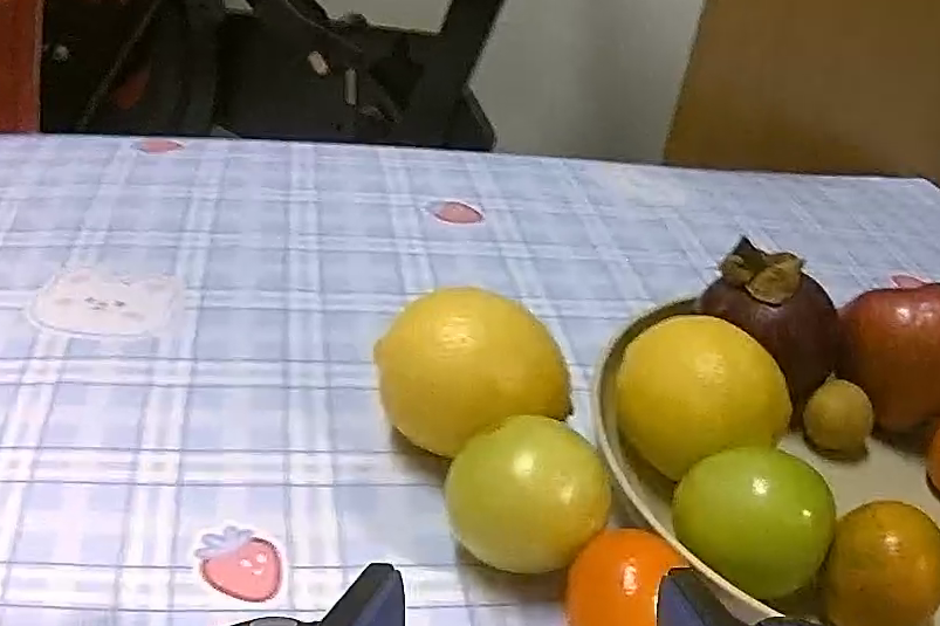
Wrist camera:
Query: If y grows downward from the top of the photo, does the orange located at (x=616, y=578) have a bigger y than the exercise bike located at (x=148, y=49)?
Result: Yes
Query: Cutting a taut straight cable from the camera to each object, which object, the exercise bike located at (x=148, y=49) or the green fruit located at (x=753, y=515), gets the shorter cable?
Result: The green fruit
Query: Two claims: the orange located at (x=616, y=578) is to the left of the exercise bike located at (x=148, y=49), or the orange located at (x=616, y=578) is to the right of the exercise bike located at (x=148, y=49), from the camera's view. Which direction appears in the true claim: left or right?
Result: Right
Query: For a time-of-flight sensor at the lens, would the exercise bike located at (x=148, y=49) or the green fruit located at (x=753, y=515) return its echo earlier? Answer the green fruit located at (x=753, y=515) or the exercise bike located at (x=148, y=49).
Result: The green fruit
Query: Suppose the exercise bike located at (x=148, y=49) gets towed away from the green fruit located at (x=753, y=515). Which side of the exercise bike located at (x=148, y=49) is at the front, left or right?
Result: Left
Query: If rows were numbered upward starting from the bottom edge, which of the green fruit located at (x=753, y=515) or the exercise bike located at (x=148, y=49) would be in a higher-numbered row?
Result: The exercise bike
